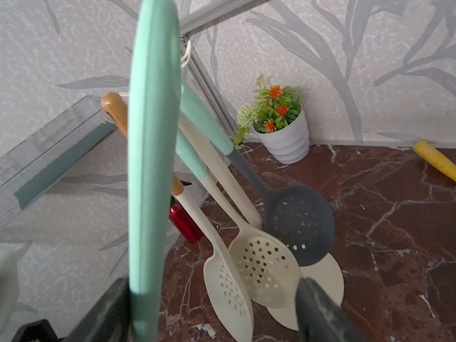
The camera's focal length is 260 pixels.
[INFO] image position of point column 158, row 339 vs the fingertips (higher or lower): lower
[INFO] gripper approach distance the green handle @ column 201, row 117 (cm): 17.8
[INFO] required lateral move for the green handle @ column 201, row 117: left
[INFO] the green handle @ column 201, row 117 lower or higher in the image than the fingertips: higher
